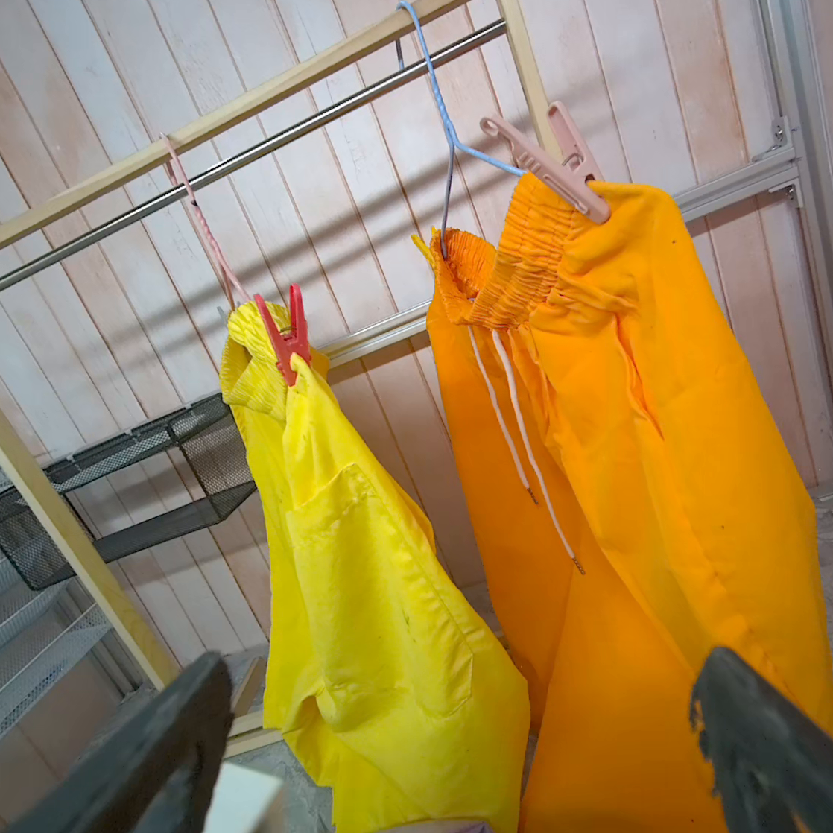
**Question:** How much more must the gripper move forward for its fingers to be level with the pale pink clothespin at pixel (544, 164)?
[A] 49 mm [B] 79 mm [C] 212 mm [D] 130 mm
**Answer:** C

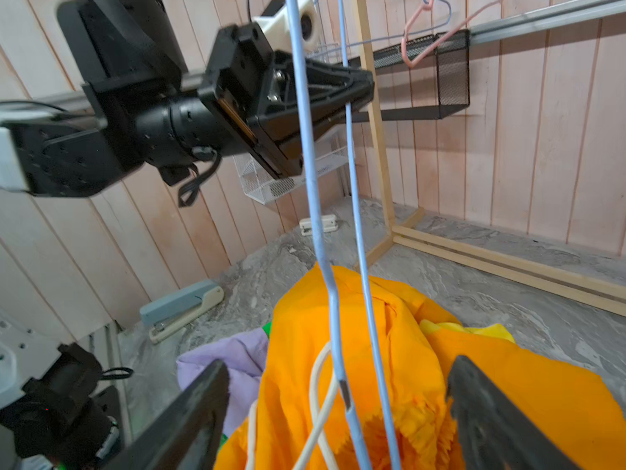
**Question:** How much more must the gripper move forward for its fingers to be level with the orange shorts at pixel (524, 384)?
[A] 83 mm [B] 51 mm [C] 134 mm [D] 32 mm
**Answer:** A

